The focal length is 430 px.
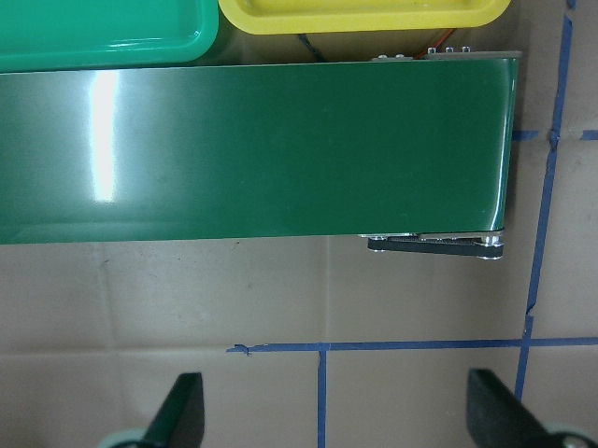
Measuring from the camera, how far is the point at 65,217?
385 mm

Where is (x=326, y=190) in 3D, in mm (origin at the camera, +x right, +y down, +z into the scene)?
(19, -27, 383)

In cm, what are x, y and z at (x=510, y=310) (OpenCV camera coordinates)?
(23.8, 10.3, 49.8)

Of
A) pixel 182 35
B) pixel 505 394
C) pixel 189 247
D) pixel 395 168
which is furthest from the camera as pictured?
pixel 189 247

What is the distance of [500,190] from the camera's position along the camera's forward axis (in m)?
0.39

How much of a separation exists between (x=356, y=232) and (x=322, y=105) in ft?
0.38

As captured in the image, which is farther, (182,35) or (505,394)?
(182,35)

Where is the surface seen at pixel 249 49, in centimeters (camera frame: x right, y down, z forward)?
(-5.4, -16.7, 41.9)

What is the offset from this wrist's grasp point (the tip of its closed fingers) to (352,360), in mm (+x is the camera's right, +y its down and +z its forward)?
(46, 106, 354)

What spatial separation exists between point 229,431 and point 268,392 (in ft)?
0.25

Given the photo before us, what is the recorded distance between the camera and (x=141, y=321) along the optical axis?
0.50 meters

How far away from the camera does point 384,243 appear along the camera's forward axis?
0.42 metres

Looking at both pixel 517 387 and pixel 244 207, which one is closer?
pixel 244 207

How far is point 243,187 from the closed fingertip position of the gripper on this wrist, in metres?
0.25

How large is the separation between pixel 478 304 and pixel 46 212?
17.97 inches

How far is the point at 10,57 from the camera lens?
1.295 feet

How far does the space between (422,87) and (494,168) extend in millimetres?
96

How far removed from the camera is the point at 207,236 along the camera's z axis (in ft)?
1.29

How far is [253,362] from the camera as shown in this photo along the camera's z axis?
51.2cm

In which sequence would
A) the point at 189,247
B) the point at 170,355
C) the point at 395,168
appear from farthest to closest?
the point at 170,355, the point at 189,247, the point at 395,168

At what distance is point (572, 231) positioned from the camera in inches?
18.63

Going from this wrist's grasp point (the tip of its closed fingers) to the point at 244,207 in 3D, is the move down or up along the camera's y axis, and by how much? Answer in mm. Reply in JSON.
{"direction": "up", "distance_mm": 72}

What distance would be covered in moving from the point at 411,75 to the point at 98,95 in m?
0.26

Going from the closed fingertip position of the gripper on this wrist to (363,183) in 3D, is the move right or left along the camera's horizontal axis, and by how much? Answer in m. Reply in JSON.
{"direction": "right", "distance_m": 0.041}

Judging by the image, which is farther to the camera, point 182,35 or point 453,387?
point 453,387

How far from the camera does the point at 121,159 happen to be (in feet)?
1.22

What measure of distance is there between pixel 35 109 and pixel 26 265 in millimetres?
202
